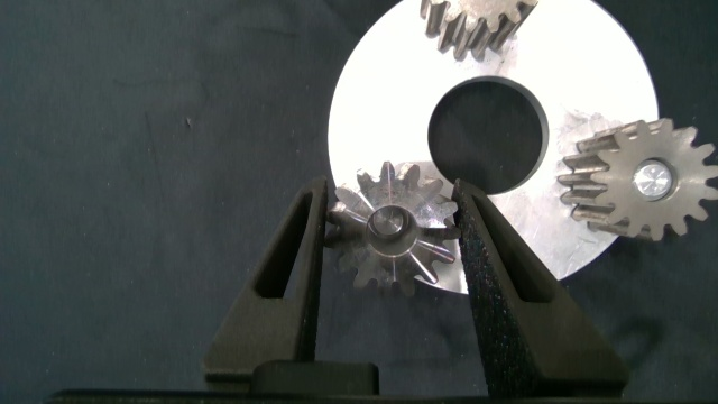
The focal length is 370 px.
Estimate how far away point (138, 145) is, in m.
0.177
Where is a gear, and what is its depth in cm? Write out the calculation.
Location: (640, 177)
Endpoints: (629, 125), (649, 237)
Size in the image = sqrt((649 - 629)^2 + (237 - 125)^2) = 114 px
Actual size: about 4.1 cm
Distance = focal length * actual size / size in the image = 370 * 4.1 / 114 = 13.3 cm
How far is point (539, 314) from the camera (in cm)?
7.4
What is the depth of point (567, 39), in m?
0.150
